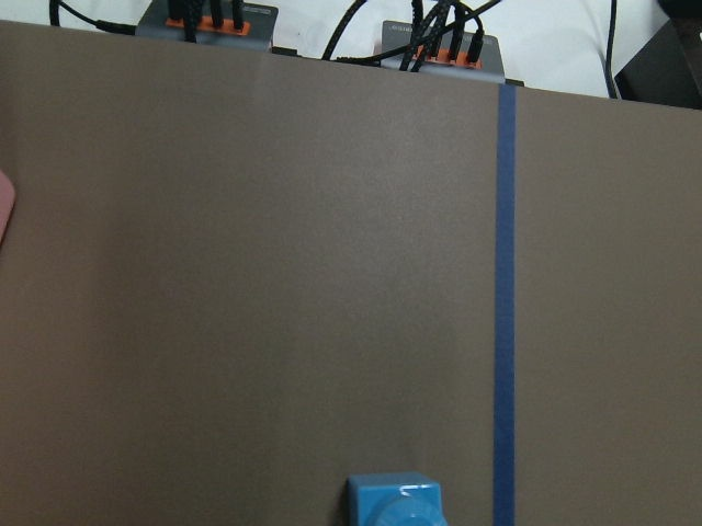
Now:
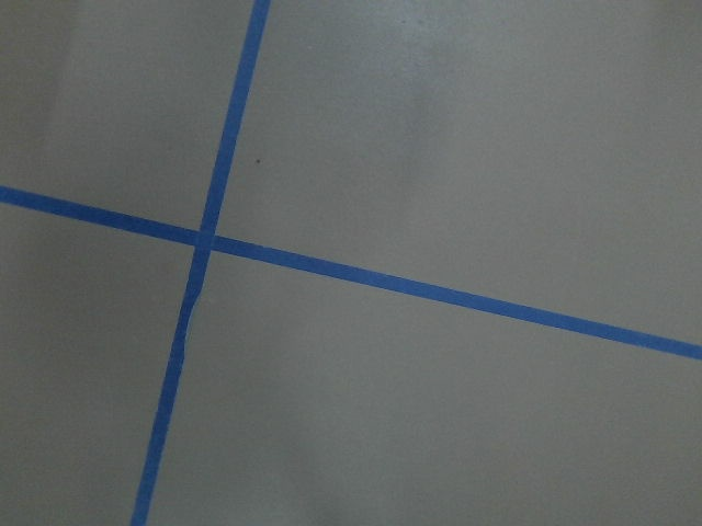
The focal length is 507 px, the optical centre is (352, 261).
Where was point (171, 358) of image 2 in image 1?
out of view
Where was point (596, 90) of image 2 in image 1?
out of view
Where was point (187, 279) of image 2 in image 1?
out of view
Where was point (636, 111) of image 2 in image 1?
out of view
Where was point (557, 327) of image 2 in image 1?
out of view
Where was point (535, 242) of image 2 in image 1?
out of view
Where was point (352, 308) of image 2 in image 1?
out of view
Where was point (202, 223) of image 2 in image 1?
out of view
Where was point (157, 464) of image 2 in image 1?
out of view
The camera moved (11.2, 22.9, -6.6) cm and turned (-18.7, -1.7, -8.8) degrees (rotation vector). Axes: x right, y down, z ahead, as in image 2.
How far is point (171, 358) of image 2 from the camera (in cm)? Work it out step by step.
Match in image 1: out of view, so can't triangulate
Estimated depth ≈ 32.2 cm
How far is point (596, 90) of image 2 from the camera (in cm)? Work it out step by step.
Match in image 1: out of view, so can't triangulate
Estimated depth ≈ 34.1 cm
